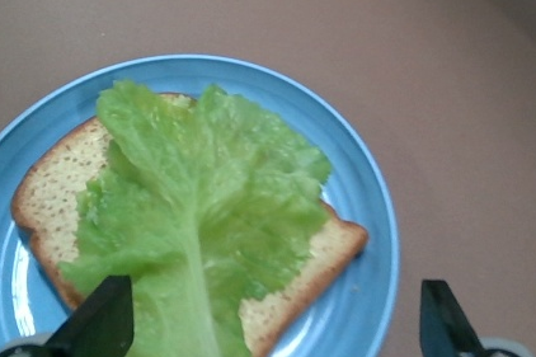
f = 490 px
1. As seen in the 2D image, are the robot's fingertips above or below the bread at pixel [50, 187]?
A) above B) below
B
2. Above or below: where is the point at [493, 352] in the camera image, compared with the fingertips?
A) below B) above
A
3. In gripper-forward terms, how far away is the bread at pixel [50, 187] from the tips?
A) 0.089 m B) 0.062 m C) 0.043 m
B
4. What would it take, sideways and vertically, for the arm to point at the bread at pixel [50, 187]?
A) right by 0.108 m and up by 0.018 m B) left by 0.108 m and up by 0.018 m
B
